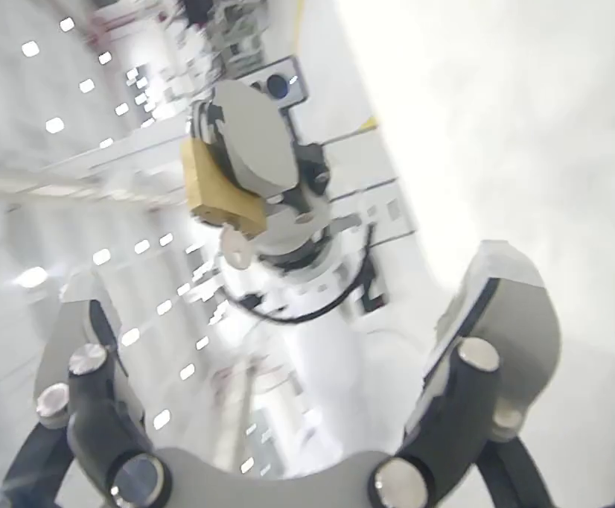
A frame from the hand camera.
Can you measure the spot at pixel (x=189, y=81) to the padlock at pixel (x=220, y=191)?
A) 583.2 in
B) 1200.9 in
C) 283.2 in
C
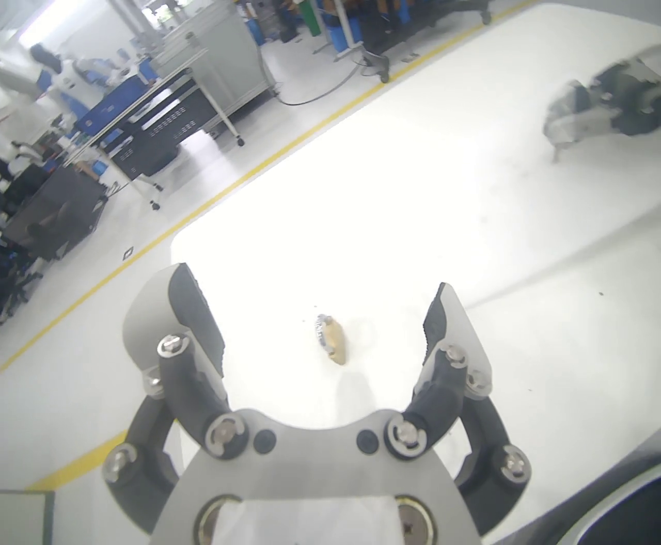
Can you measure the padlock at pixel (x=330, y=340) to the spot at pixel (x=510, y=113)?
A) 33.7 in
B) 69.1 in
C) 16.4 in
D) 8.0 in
C
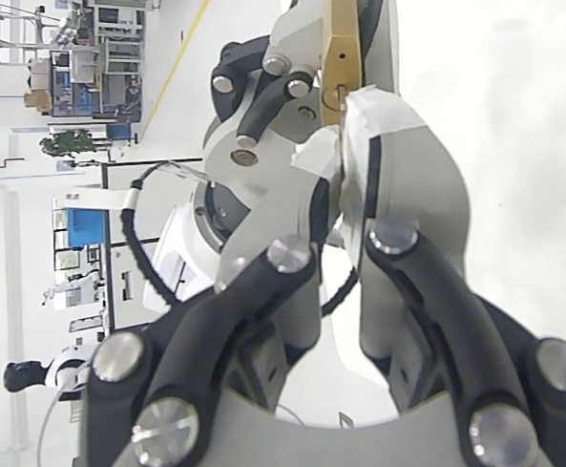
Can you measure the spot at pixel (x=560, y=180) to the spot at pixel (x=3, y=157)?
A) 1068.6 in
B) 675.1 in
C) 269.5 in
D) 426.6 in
C
